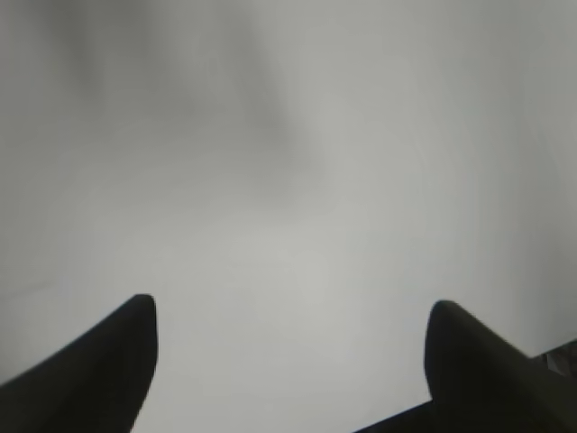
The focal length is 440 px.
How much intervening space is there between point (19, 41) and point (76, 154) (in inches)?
2.23

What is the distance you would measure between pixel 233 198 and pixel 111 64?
8.7 cm

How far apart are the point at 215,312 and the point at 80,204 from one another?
0.088 meters

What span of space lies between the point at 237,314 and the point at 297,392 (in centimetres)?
5.8

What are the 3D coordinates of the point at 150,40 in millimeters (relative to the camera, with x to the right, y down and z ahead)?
(-67, -78, 215)

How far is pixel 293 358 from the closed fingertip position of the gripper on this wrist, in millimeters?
139

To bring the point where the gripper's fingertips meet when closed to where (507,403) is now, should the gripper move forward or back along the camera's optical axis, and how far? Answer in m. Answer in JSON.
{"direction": "back", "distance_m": 0.037}

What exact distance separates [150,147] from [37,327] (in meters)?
0.107

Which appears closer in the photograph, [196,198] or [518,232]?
[196,198]

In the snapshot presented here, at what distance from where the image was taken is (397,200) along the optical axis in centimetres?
24.6

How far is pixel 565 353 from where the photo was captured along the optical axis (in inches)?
10.96

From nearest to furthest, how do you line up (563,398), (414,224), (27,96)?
(563,398), (27,96), (414,224)

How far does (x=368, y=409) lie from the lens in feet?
0.853

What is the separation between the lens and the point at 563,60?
0.822ft

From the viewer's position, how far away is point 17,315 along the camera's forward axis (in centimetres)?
22.2

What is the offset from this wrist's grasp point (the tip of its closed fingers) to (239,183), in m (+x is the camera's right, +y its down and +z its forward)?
(-0.028, -0.045, 0.111)

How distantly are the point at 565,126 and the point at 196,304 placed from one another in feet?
0.755

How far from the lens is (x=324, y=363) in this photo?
252mm

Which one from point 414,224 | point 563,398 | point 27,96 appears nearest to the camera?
point 563,398

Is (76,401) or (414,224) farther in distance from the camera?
(414,224)

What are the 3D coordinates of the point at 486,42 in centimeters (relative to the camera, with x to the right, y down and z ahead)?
(10.7, -8.6, 24.2)

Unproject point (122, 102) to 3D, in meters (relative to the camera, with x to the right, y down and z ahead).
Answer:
(-0.081, -0.048, 0.217)

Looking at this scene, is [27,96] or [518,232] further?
[518,232]

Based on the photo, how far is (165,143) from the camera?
22.2 cm

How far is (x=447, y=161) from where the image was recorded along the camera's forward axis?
0.811ft

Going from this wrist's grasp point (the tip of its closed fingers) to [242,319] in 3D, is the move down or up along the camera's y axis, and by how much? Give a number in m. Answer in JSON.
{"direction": "down", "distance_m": 0.029}

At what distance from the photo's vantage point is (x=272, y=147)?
0.231 m
